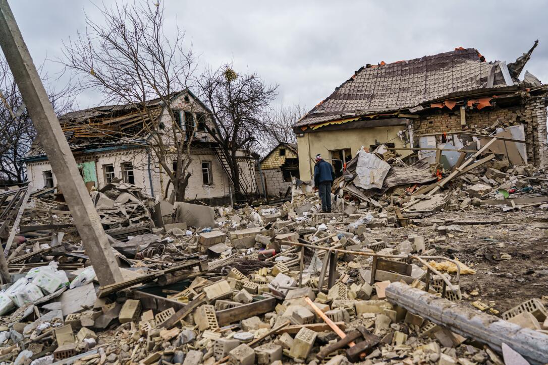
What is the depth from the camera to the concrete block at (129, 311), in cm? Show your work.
Edges: (129, 299), (129, 322)
Real size across the view: about 28.0 cm
Size in the image = 322 - 299 = 23 px
Focal length: about 350 px
Distance = focal length * real size / size in the image = 350 * 28.0 / 23 = 426.1 cm
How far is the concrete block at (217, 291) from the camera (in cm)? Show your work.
Edges: (205, 296), (229, 285)
Real size across the view: about 32.4 cm
Size in the image = sqrt((229 - 205)^2 + (296 - 285)^2) = 26 px
Distance = focal length * real size / size in the image = 350 * 32.4 / 26 = 436.2 cm
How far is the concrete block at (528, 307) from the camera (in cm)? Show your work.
Edges: (502, 314), (546, 316)
Real size across the view: about 39.4 cm
Size in the image = sqrt((546 - 502)^2 + (316 - 314)^2) = 44 px
Distance = focal length * real size / size in the image = 350 * 39.4 / 44 = 313.4 cm
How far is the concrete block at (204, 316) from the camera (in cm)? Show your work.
Edges: (202, 304), (208, 329)
Real size across the view: about 27.3 cm
Size in the image = sqrt((208 - 202)^2 + (329 - 304)^2) = 26 px
Distance = focal length * real size / size in the image = 350 * 27.3 / 26 = 367.5 cm
